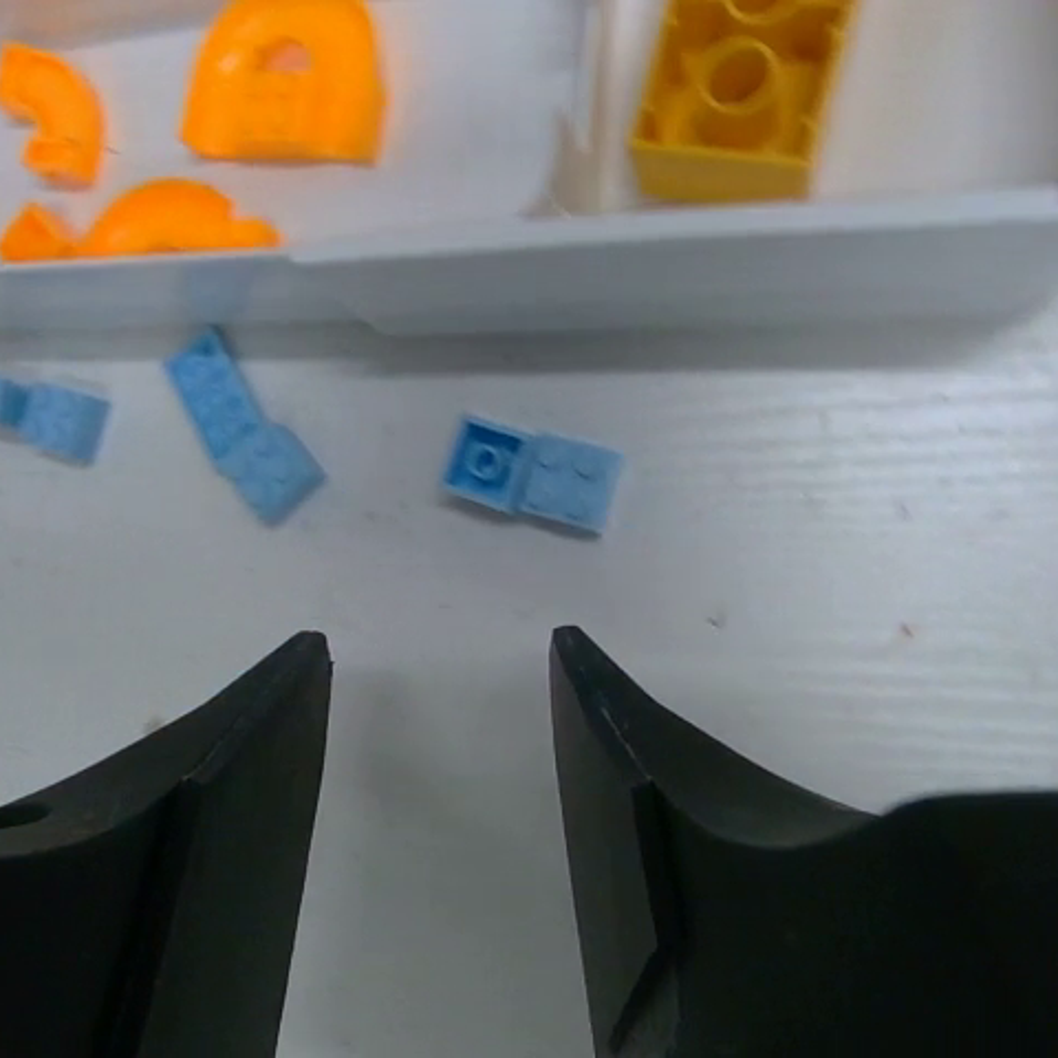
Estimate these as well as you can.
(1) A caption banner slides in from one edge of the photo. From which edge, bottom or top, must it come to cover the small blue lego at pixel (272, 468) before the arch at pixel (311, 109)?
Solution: bottom
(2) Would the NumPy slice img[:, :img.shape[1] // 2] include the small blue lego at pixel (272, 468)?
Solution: yes
